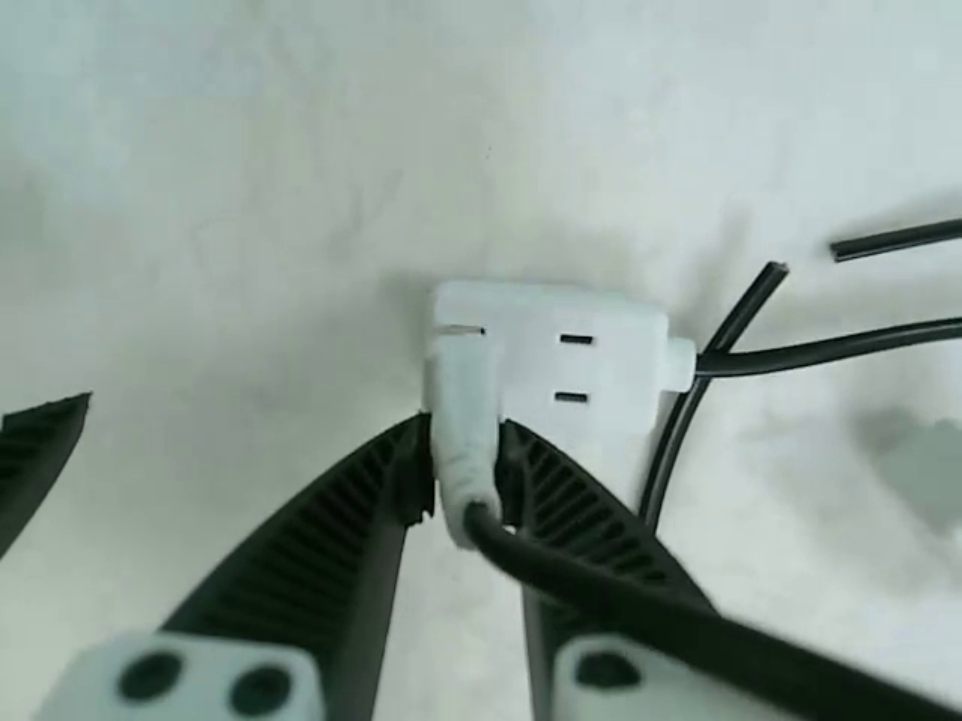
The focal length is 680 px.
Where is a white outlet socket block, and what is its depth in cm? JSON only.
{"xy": [589, 359], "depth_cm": 14.7}
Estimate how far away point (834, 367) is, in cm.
15.1
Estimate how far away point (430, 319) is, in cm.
14.7
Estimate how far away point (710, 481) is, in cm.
15.7
